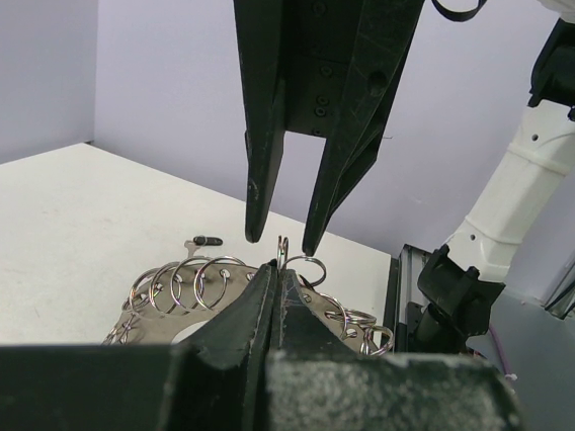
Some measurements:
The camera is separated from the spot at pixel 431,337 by 19.8 inches.
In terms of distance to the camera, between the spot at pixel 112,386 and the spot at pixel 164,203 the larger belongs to the spot at pixel 164,203.
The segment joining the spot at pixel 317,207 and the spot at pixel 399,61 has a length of 2.7 inches.
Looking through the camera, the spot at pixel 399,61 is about 6.3 inches away.
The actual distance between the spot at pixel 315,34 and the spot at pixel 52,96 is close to 30.3 inches.
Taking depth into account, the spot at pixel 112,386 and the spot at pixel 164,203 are 28.5 inches apart.
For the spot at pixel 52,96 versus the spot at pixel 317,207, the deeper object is the spot at pixel 52,96.
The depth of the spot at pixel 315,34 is 7.0 inches.
